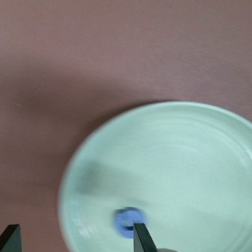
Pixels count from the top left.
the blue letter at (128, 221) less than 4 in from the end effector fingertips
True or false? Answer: True.
